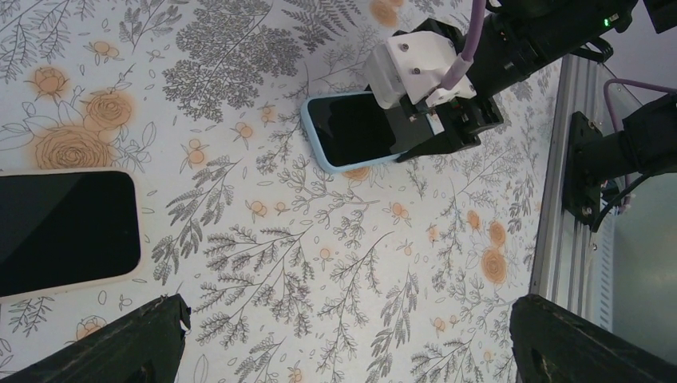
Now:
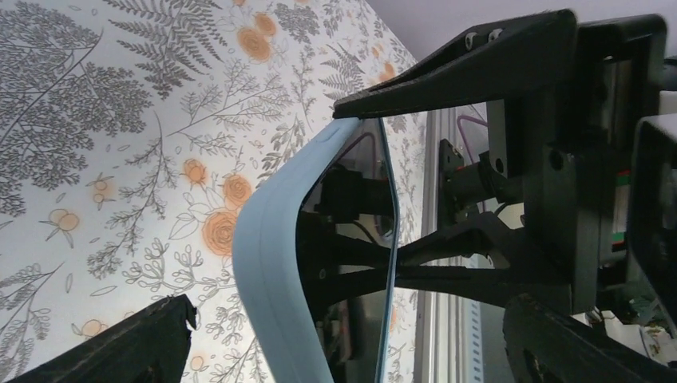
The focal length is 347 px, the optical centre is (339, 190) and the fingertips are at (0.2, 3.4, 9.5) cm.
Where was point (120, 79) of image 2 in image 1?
[282, 37]
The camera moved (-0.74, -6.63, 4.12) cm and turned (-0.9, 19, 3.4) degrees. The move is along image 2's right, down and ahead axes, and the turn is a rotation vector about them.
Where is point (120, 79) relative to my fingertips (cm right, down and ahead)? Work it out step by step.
Match in image 1: (282, 37)
Lens distortion: small
With the camera's turn undone = (282, 37) rotated by (0.9, -19, -3.4) degrees = (140, 18)
Shift in y = 18 - 79 = -61 px
Pixels from centre = 18 - 190 = -172 px
Depth = (focal length · move down - pixels from centre · move ahead) / shift = (347 · (-6.63) - (-172) · 4.12) / (-61) = (-2300.61 - (-708.64)) / (-61) = -1591.97 / (-61) = 26.1 cm
Right of the camera ≈ -16.8 cm
Down from the camera ≈ -8.5 cm
Offset = (right, down, depth) - fingertips = (-16.8, -8.5, 26.1) - (0.2, 3.4, 9.5) = (-17.0, -11.9, 16.6) cm
Would closing now pinch that exact spot? no
